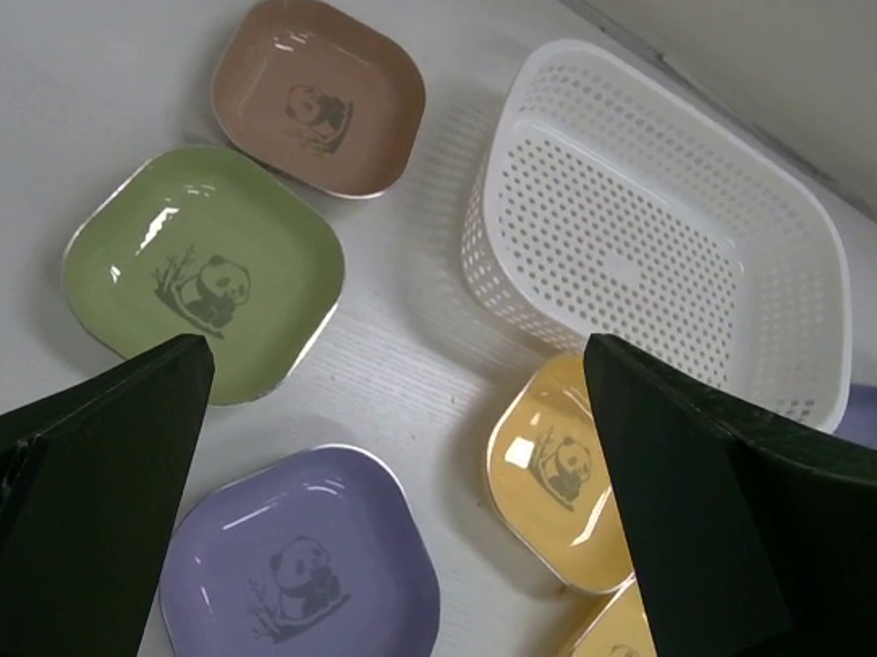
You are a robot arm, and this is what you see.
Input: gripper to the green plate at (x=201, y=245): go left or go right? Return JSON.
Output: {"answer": "left"}
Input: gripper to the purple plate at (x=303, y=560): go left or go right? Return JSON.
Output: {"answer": "left"}
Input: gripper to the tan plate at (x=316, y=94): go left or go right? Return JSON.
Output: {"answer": "left"}
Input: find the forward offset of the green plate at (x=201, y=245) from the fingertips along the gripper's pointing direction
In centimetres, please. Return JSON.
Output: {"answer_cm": 19.0}
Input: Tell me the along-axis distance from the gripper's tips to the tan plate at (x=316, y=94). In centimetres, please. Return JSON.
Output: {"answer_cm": 32.3}
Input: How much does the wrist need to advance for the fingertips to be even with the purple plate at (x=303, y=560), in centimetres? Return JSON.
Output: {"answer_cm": 2.4}
